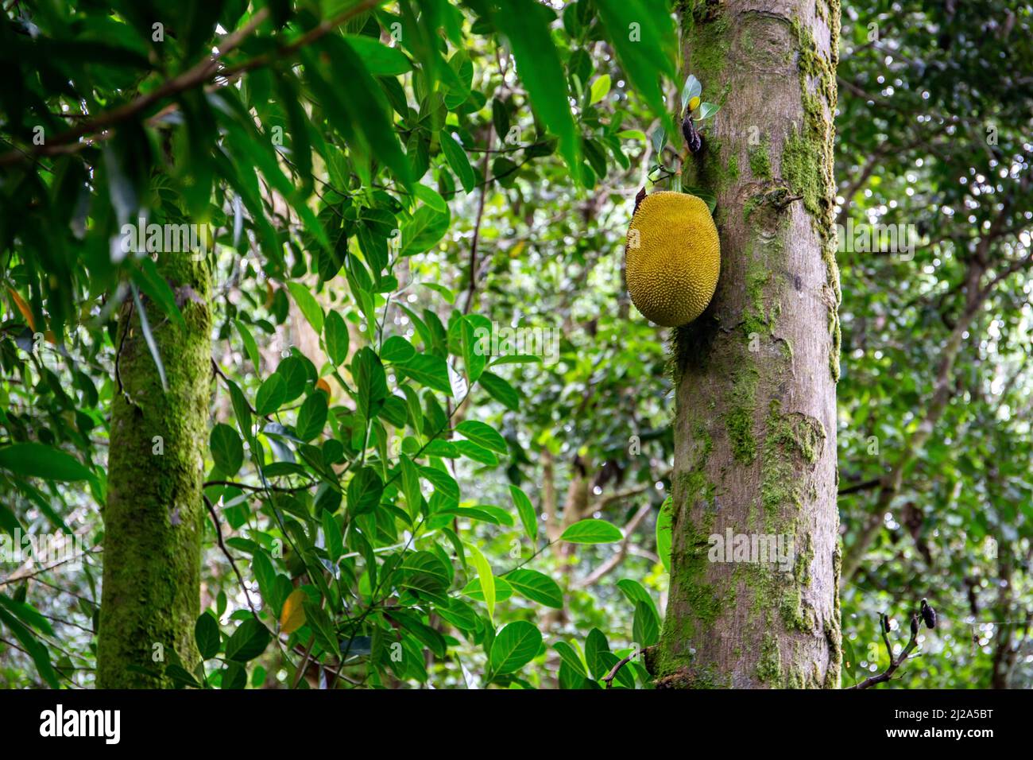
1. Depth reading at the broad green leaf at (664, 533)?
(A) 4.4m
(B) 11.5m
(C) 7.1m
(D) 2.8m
D
